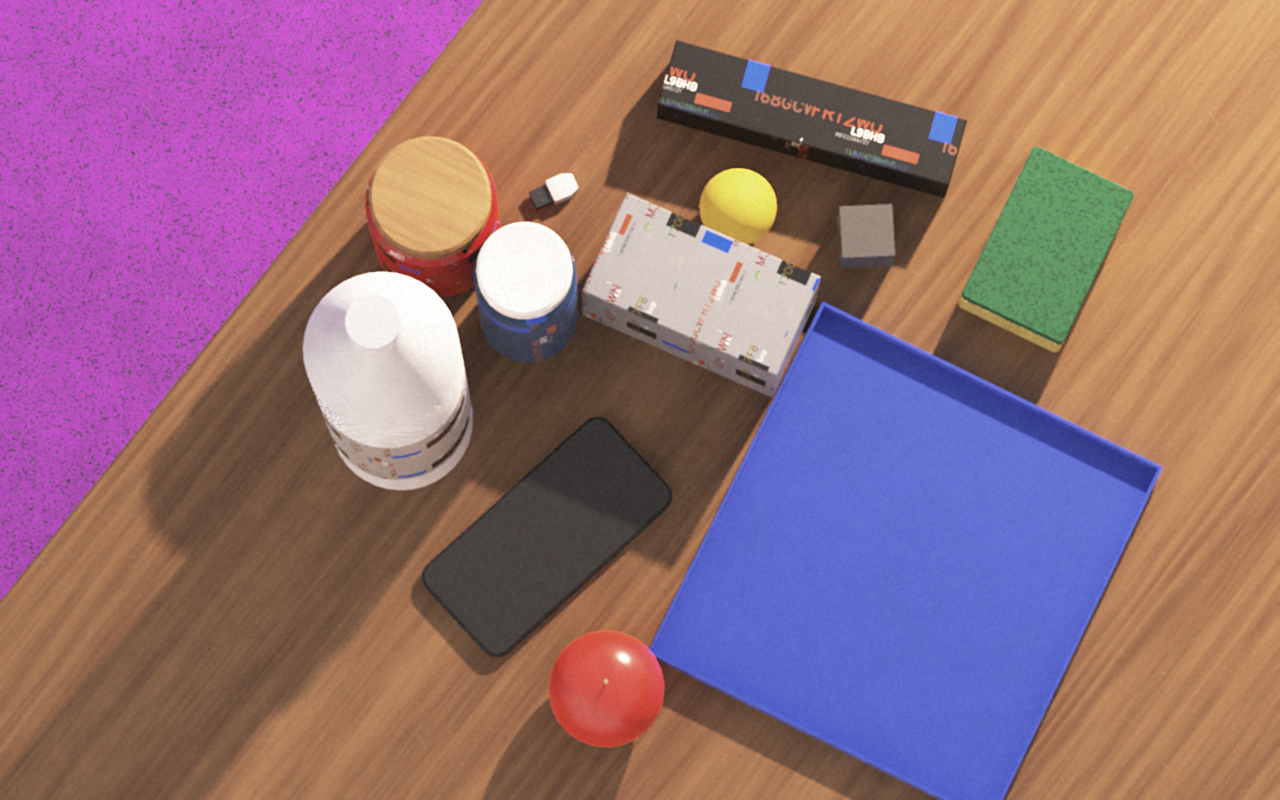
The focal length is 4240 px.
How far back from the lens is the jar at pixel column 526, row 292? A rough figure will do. Approx. 2.5 metres.
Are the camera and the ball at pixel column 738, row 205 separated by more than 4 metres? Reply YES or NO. NO.
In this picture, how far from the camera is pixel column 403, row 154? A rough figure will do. Approx. 2.5 metres.
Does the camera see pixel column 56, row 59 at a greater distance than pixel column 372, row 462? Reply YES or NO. YES.
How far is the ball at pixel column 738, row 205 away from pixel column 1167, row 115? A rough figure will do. Approx. 0.3 metres.
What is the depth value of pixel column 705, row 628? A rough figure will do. Approx. 2.6 metres.
